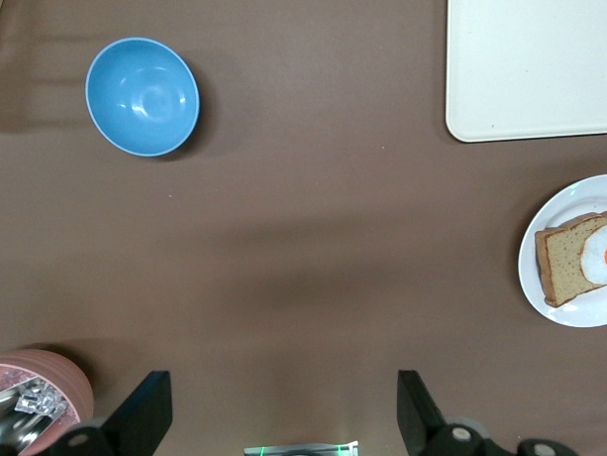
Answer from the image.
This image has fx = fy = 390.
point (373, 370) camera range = 0.602 m.
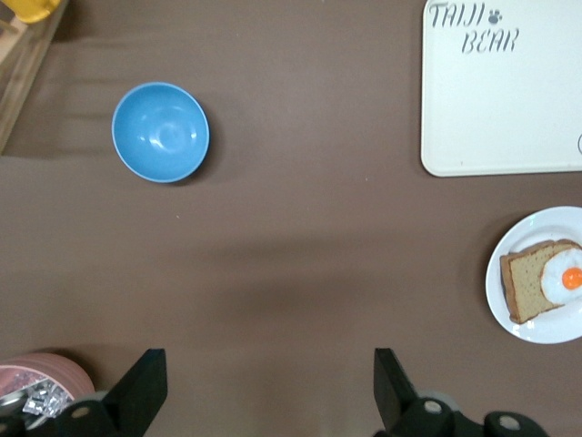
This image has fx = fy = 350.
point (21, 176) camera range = 0.546 m.
